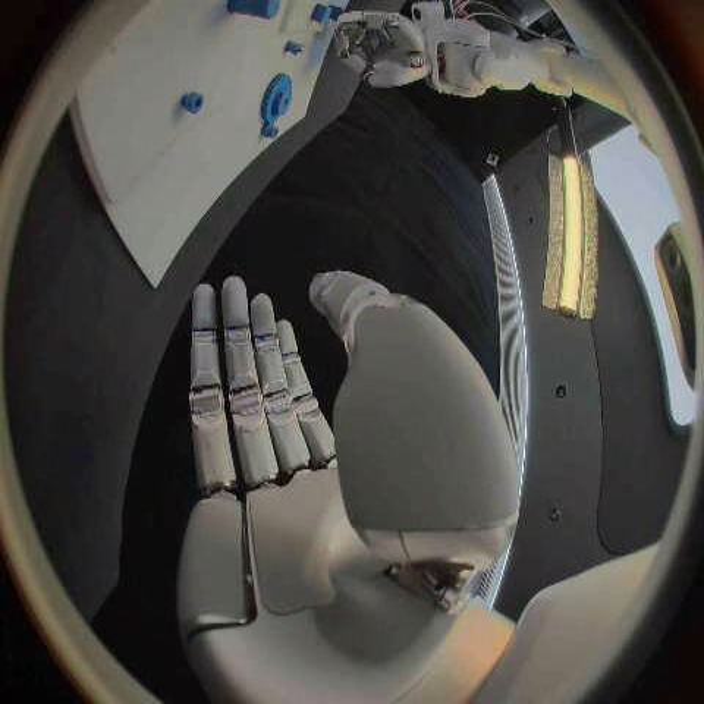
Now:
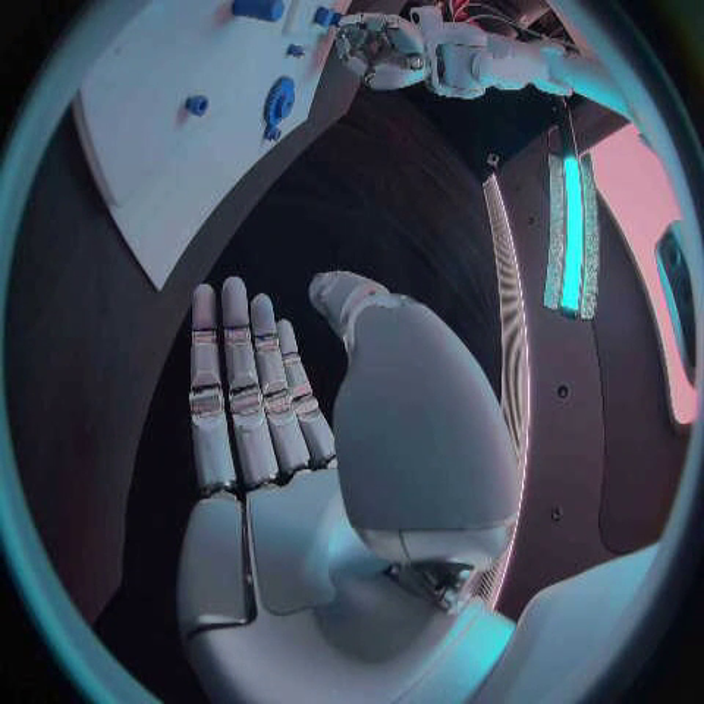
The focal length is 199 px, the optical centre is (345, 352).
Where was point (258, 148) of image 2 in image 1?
[255, 146]
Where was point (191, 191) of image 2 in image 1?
[187, 188]
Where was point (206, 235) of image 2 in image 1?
[202, 233]
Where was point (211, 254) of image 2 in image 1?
[209, 252]
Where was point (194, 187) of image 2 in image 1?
[190, 184]
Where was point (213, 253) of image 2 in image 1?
[210, 251]
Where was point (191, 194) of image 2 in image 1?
[187, 191]
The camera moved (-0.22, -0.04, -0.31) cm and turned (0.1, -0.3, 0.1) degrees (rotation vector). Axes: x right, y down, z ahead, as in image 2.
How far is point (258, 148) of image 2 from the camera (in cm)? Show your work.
Same point in image 1: (255, 146)
Lens distortion: too large to triangulate
Depth by eye ≈ 22.3 cm
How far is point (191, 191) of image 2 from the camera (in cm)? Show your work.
Same point in image 1: (187, 188)
Lens distortion: too large to triangulate
Depth by eye ≈ 14.5 cm
